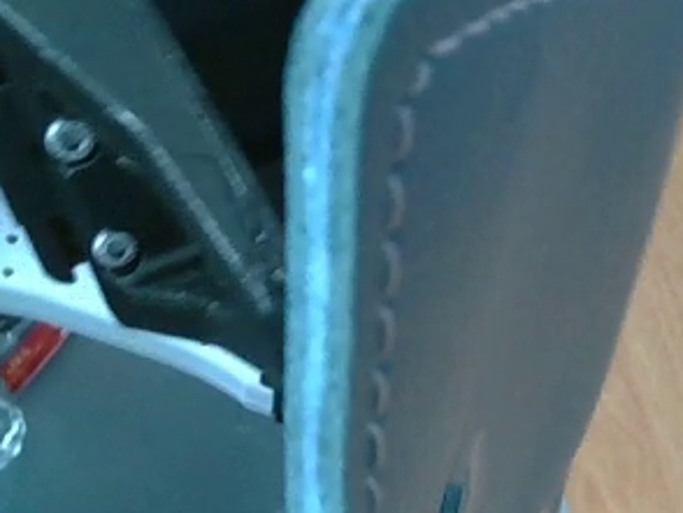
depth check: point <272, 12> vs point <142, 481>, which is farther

Point <142, 481>

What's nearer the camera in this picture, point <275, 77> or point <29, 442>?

Point <275, 77>

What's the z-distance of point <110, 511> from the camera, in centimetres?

70.5cm

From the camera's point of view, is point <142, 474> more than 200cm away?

No

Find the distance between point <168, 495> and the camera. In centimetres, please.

68.2cm

